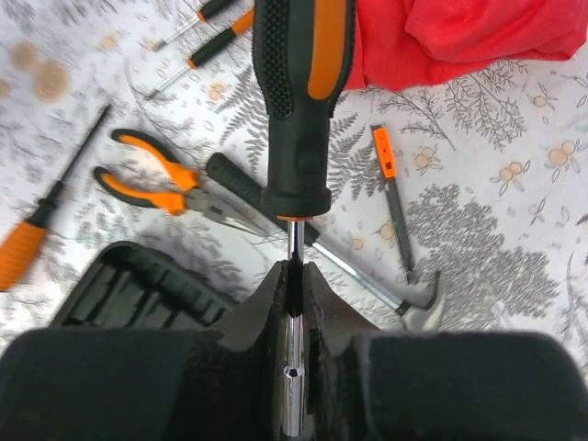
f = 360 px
depth check: the large screwdriver at <294, 101> beyond point <247, 96>? no
depth check: point <80, 41> beyond point <391, 282>? yes
depth check: point <137, 37> beyond point <286, 275>? yes
What depth would a depth sensor at the camera report for point <87, 48>? 12.8in
depth from camera for point <112, 84> 12.5in
The large screwdriver at <294, 101> and point <80, 41>: distance? 12.7in
